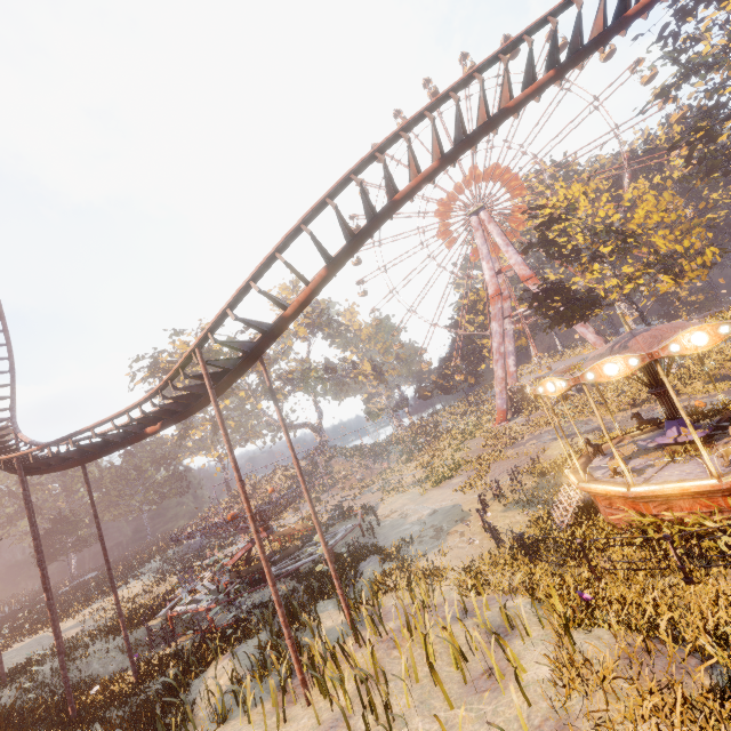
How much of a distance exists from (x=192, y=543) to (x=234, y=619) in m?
30.9

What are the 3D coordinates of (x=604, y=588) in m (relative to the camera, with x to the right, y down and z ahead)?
(6.36, 5.93, 9.71)

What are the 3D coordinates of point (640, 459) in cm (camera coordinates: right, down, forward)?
(982, 337, 1307)

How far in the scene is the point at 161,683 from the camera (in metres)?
13.2

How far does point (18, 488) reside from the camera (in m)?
57.7

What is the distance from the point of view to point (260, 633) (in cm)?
1472

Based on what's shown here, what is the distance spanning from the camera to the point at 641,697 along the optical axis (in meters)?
5.34

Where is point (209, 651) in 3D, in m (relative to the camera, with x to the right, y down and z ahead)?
(-6.11, 11.21, 14.32)

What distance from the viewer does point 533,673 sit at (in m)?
6.59

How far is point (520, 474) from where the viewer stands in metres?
20.2

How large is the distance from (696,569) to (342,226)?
12.1 m

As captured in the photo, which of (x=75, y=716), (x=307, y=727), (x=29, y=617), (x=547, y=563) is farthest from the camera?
(x=29, y=617)

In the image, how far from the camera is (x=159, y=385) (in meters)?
11.7

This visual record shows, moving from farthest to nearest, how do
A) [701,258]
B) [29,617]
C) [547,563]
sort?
[29,617]
[701,258]
[547,563]

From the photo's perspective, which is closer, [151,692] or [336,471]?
[151,692]

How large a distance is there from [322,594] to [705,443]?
50.6ft

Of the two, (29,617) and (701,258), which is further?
(29,617)

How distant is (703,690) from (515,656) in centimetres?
268

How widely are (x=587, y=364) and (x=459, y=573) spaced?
341 inches

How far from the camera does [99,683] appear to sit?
15297mm

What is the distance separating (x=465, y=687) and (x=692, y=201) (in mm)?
72692

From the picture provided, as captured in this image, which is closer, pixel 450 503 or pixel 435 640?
pixel 435 640

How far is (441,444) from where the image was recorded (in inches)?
1724
